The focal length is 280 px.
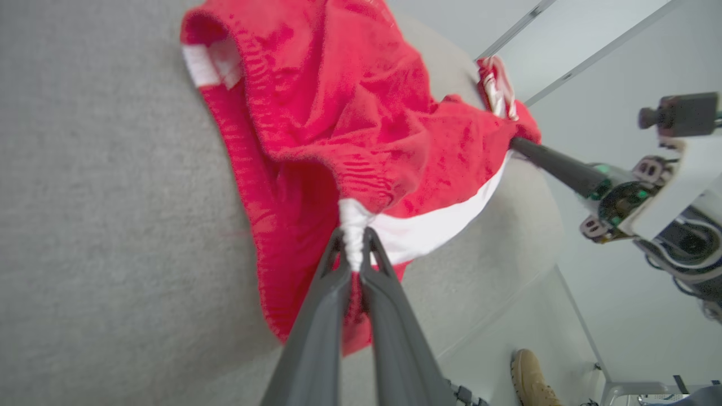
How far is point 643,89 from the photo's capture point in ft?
2.66

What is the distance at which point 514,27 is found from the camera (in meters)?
1.04

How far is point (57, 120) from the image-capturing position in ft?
0.30

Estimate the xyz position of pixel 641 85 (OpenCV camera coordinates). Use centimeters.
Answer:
(88.1, -40.8, 81.5)

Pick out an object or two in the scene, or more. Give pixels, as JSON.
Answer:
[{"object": "tan shoe", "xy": [528, 378]}]

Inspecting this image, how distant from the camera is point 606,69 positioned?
901 millimetres

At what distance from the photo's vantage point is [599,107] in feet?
2.98

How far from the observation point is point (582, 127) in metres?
0.95

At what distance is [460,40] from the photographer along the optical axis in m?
0.99

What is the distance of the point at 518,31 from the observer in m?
1.06

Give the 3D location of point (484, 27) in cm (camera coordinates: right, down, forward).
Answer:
(44.9, -68.7, 98.4)
